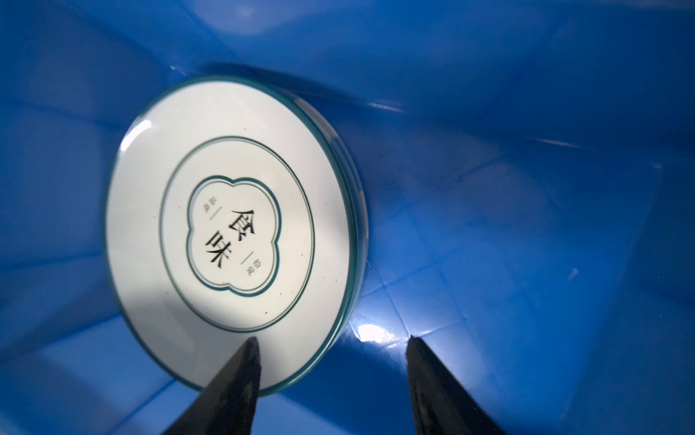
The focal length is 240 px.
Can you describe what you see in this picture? A white, plate-like item with green rings and Chinese characters sits in a shiny blue container, with two dark gripper fingers at the bottom edge.
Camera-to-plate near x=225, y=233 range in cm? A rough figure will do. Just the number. 18
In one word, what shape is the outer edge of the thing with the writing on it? Round
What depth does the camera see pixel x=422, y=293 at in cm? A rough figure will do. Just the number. 16
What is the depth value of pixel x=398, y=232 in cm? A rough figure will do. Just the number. 16
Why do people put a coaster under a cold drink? To protect the table from moisture
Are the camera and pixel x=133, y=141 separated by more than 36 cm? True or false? False.
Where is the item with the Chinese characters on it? It is inside a blue container, to the left of the empty part of its floor.
